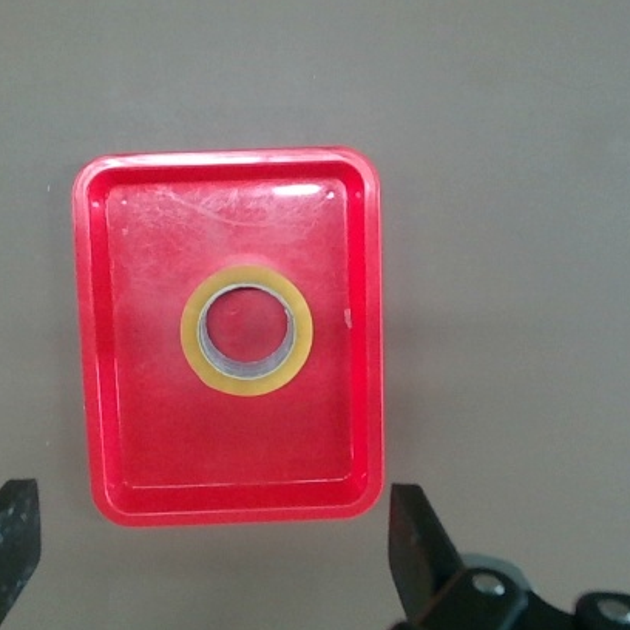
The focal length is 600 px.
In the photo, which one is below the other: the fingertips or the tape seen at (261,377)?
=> the fingertips
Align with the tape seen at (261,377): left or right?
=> right
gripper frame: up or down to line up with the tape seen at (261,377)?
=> down
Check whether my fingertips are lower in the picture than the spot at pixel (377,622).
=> no
